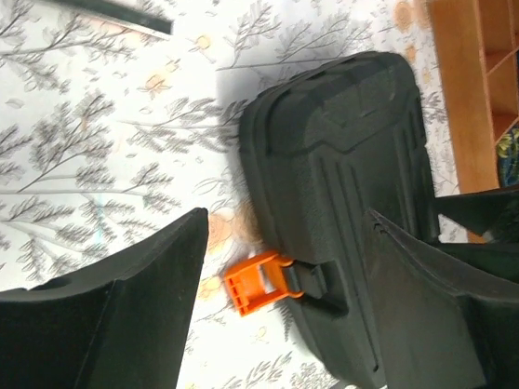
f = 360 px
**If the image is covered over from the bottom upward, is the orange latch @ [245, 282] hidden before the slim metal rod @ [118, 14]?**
Yes.

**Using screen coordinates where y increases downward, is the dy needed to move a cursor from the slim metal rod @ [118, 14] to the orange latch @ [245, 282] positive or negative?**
Positive.

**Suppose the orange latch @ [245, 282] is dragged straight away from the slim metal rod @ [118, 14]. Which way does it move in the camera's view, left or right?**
Right.

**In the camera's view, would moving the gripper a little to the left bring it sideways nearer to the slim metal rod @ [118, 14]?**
Yes.

